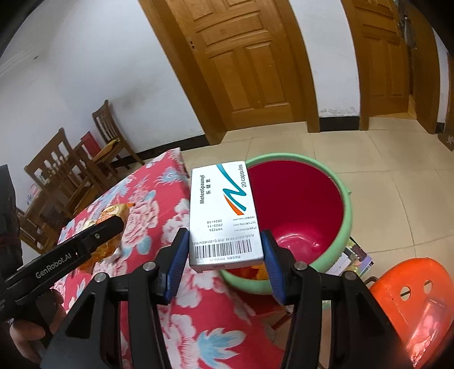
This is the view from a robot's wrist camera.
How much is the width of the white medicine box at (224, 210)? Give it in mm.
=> 49 millimetres.
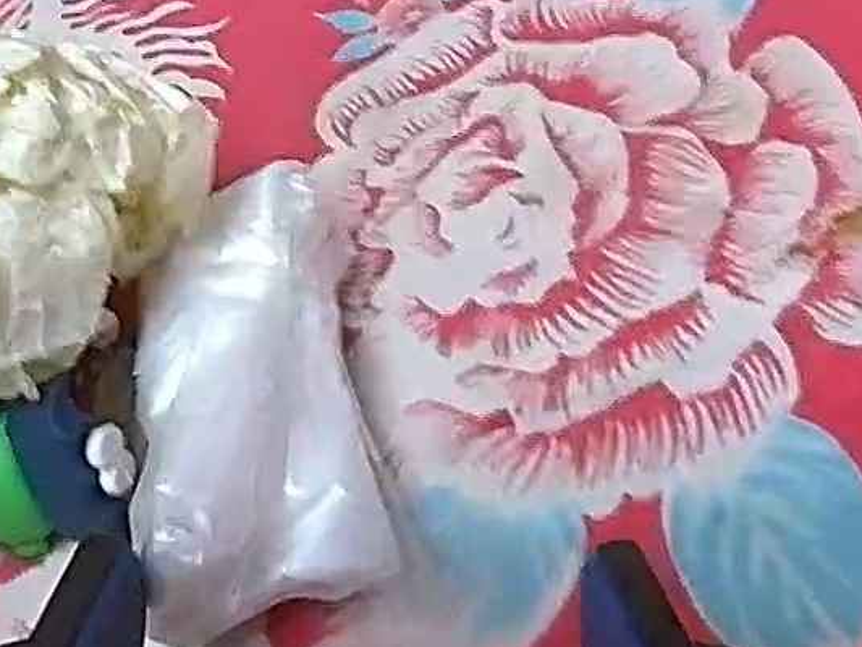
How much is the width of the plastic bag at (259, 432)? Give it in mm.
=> 31 millimetres.
